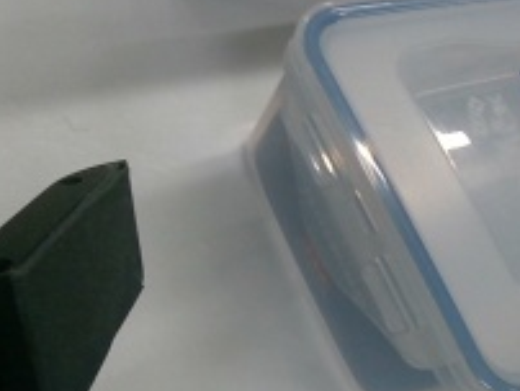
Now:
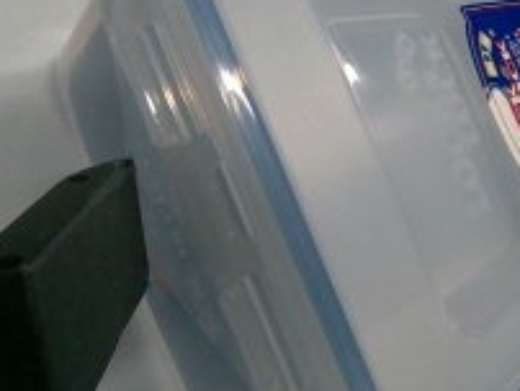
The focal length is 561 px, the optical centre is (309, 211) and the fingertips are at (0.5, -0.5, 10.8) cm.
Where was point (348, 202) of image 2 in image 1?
[442, 212]
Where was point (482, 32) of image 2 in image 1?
out of view
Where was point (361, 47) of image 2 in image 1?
[442, 110]
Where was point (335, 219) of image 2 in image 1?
[433, 223]
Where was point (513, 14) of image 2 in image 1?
out of view
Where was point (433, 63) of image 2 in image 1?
[499, 114]
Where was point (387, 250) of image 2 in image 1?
[472, 239]
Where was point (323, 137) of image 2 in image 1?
[421, 172]
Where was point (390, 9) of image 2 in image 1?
[462, 80]
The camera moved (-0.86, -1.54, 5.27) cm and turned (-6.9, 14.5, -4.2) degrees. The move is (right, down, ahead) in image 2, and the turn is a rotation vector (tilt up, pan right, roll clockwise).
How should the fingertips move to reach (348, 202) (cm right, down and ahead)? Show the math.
Same point in image 1: (442, 212)
Lens distortion: small
Without the rotation = (442, 212) rotated by (6.9, -14.5, 4.2) degrees = (300, 149)
Shift in y = 149 - 202 = -53 px
Pixels from centre = 149 - 211 = -62 px
Depth = (focal length × move down - pixels from centre × move ahead) / shift = (561 × (-1.54) - (-62) × 5.27) / (-53) = (-863.94 - (-326.74)) / (-53) = -537.2 / (-53) = 10.1 cm
Right of the camera = (x - centre x) × depth / focal length = (348 - 309) × 10.1 / 561 = 0.7 cm
Down from the camera = (y - centre y) × depth / focal length = (202 - 211) × 10.1 / 561 = -0.2 cm
From the fingertips = (right, down, depth) - fingertips = (0.7, -0.2, 10.1) - (0.5, -0.5, 10.8) = (0.2, 0.3, -0.7) cm
Between the fingers? yes
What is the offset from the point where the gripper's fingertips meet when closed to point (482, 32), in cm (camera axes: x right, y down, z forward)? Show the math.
Same point in image 1: out of view, so can't triangulate
Depth by eye ≈ 13.5 cm
Right of the camera = (x - centre x) × depth / focal length = (482 - 309) × 13.5 / 561 = 4.2 cm
Down from the camera = (y - centre y) × depth / focal length = (32 - 211) × 13.5 / 561 = -4.3 cm
From the fingertips = (right, down, depth) - fingertips = (4.2, -4.3, 13.5) - (0.5, -0.5, 10.8) = (3.7, -3.8, 2.7) cm
Between the fingers? no
